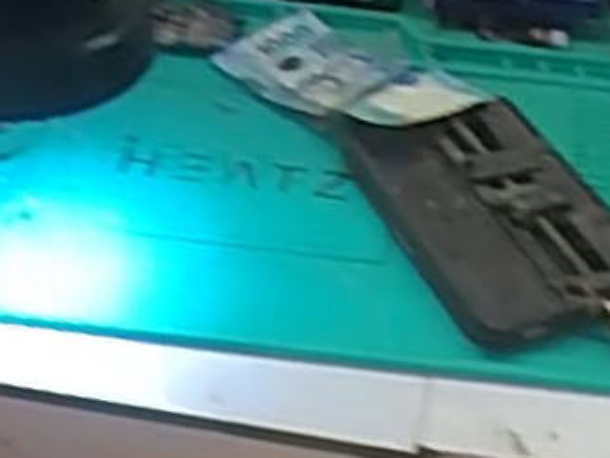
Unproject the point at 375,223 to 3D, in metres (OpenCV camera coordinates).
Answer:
(0.031, -0.002, 0.541)

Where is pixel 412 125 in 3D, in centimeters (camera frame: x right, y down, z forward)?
(4.9, -4.7, 56.7)

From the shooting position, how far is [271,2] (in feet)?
2.239

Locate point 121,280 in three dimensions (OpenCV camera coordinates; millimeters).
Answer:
(-74, 21, 521)

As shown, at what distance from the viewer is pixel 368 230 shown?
541mm

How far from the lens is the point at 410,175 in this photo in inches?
21.83

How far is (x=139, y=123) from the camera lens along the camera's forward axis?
23.72 inches

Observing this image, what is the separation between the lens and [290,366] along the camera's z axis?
1.579 ft

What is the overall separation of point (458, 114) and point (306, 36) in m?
0.129

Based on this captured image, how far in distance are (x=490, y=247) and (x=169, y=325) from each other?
134mm

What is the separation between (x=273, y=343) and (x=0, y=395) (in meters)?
0.104

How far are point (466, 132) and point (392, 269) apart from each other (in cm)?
8.7

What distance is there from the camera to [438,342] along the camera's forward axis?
486 mm

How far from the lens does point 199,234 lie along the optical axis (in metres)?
0.546

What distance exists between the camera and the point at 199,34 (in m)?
0.663

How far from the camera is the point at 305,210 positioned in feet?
1.834

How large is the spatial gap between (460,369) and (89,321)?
0.147 metres
